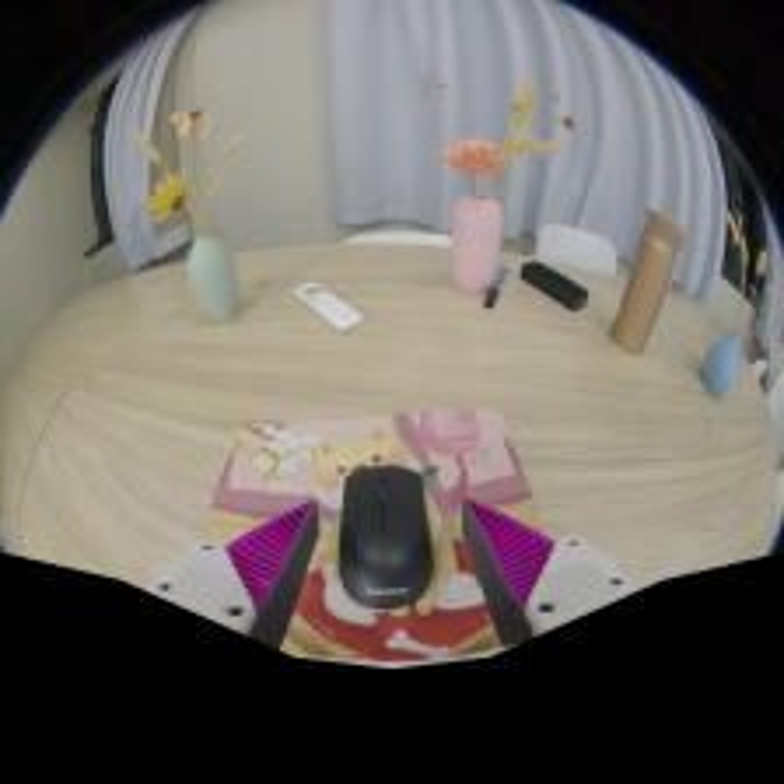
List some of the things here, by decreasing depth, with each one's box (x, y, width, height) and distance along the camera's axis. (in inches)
- white chair: [536, 224, 80, 52]; 32.2 in
- white remote control: [294, 284, 70, 48]; 15.6 in
- pink vase: [452, 196, 52, 98]; 13.7 in
- light green vase: [189, 234, 53, 88]; 12.9 in
- orange flower: [448, 140, 56, 35]; 10.4 in
- black computer mouse: [340, 466, 94, 143]; 6.1 in

